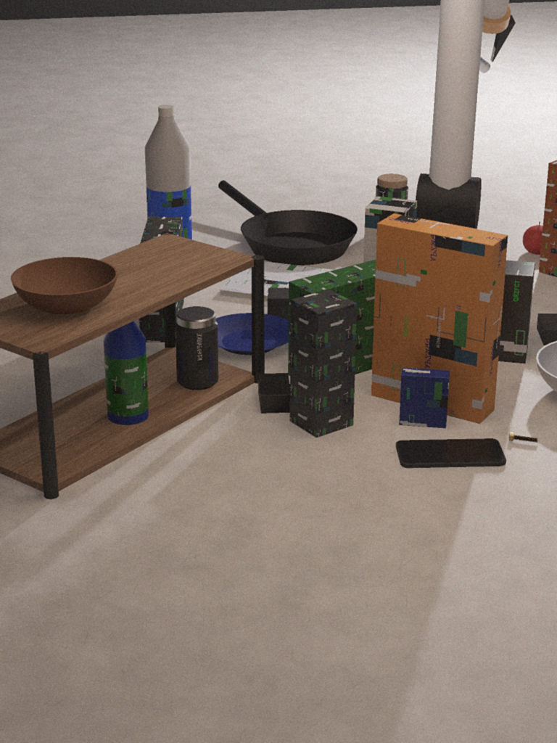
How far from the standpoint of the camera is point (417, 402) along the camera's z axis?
205.3 cm

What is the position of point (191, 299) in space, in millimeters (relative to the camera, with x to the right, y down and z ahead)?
(-162, -135, 2537)

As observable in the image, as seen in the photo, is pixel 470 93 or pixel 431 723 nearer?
pixel 431 723

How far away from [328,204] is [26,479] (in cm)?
134.8

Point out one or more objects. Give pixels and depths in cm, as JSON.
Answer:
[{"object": "box", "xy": [323, 362], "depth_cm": 198.8}]

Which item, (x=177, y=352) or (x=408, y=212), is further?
(x=408, y=212)

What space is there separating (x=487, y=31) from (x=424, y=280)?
97.9cm

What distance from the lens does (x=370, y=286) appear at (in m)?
2.187

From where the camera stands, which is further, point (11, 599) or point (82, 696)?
point (11, 599)

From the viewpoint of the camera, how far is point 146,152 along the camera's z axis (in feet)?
8.580

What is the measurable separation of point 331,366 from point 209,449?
21.8 cm

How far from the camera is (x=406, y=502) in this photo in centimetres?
186.5

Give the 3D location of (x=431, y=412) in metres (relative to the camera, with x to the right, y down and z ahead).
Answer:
(0.233, 0.062, 2.057)

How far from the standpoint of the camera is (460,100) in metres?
2.476

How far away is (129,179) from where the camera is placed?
3.223m

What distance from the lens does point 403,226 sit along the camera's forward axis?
203.2 centimetres

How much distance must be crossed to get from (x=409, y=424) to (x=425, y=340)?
0.427 feet

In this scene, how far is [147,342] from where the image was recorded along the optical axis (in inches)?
92.68
